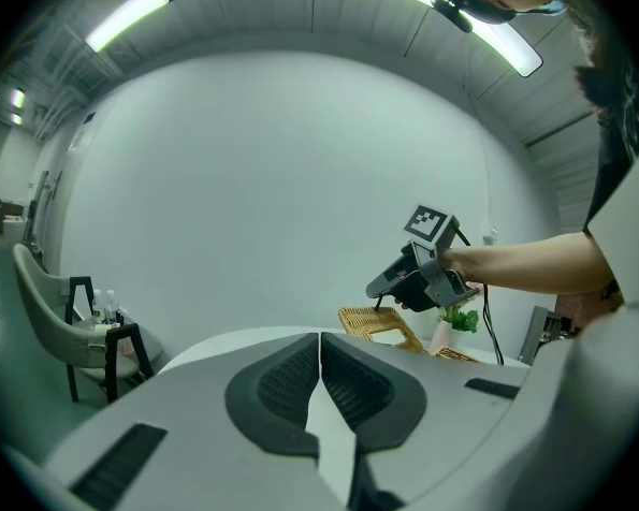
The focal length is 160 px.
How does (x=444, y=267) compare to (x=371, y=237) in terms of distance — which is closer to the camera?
(x=444, y=267)

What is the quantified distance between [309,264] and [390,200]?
0.422 metres

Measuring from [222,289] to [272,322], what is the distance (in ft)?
0.759

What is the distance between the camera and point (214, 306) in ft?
1.857

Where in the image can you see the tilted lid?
(376, 321)

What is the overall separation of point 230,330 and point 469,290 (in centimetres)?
73.3

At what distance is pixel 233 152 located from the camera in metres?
0.583

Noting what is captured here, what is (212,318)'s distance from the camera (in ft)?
1.852

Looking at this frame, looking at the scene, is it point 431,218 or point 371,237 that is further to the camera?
point 371,237

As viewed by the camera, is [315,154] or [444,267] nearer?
[444,267]

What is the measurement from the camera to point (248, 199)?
58.4 centimetres

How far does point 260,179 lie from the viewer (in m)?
0.588

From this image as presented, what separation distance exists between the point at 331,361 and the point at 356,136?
81.2cm

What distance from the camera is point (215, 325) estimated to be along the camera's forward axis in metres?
0.565

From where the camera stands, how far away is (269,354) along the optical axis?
0.248 ft

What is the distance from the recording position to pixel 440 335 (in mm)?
464

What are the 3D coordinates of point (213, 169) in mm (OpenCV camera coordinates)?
(-456, -372, 577)

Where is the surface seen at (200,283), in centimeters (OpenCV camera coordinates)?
(-47.9, 11.5, 56.5)
